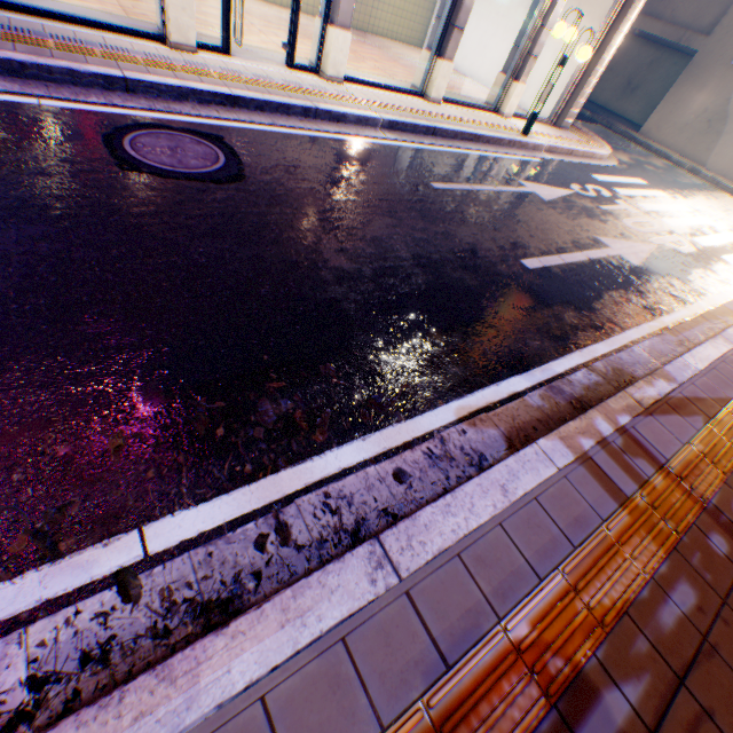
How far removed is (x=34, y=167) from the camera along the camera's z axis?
3307mm

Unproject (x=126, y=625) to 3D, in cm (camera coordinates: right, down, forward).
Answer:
(-98, 106, 150)

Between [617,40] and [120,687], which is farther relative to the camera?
[617,40]

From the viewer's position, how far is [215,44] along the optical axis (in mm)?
6980

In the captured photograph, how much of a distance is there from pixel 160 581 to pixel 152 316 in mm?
1729

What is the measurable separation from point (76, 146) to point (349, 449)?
13.8 ft

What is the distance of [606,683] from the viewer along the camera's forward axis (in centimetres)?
169

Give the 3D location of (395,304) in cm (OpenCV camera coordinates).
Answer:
(28, -60, 352)

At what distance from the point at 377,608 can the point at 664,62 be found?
30.5 m

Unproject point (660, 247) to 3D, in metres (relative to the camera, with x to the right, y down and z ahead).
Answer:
(5.84, -2.36, 7.29)

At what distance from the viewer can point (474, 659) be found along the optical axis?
1.59 meters

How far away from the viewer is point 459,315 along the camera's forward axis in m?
3.70

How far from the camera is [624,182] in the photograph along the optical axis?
1058 cm

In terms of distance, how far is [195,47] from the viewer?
6086mm

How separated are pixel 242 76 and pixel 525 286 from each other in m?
5.82

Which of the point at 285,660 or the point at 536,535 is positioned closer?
the point at 285,660

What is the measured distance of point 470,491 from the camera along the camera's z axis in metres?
2.15

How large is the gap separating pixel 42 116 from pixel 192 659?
5351 millimetres

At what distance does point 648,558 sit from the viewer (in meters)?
2.20

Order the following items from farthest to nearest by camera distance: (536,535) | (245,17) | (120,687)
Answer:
(245,17)
(536,535)
(120,687)

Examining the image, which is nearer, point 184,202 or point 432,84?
point 184,202

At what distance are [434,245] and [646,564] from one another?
3673 mm

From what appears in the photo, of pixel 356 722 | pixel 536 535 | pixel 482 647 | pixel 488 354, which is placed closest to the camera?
pixel 356 722
